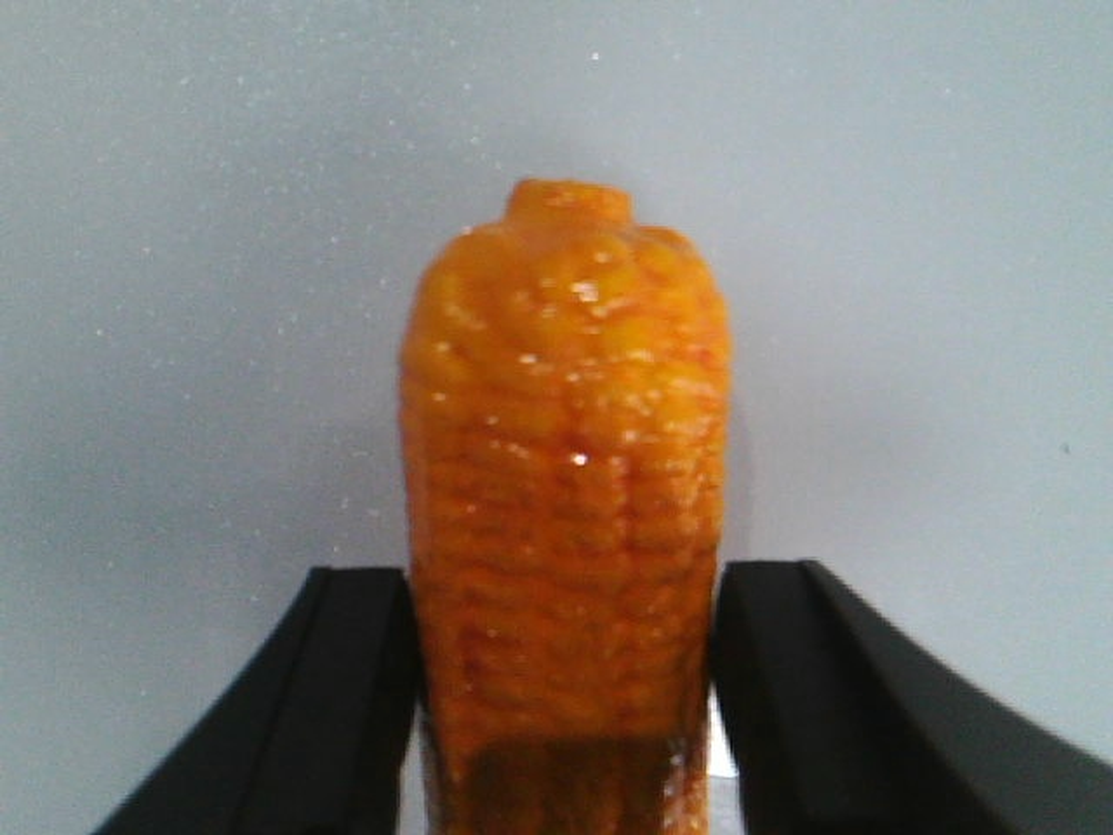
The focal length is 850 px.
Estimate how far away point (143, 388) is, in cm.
14.3
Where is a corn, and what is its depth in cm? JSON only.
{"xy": [566, 472], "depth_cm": 9.9}
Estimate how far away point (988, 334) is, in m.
0.146
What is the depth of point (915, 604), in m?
0.149
